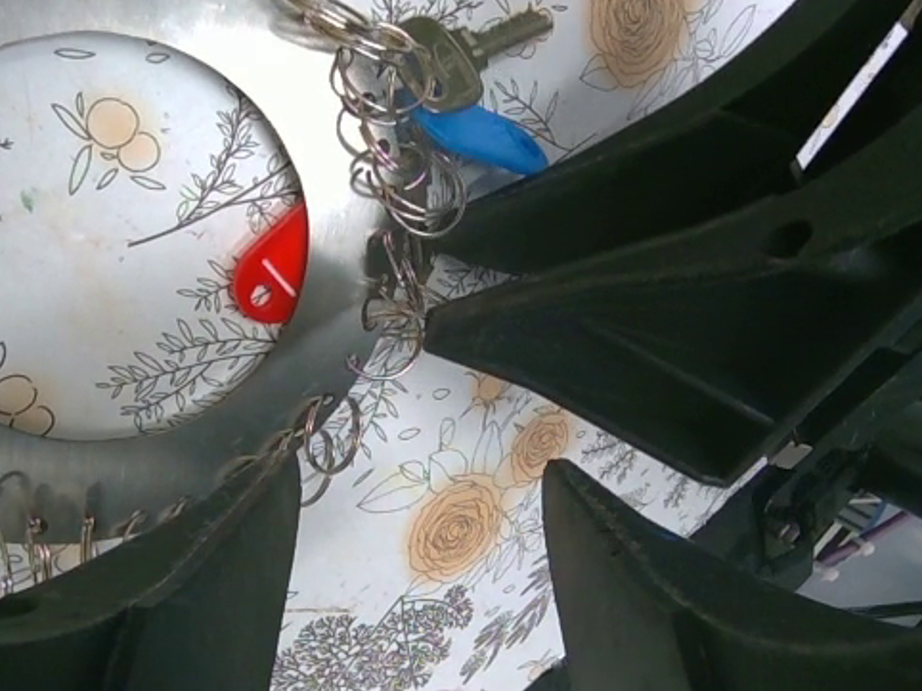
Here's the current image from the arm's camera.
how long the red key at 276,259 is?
~2.6cm.
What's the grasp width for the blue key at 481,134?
~1.3cm.
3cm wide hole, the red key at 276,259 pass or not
Yes.
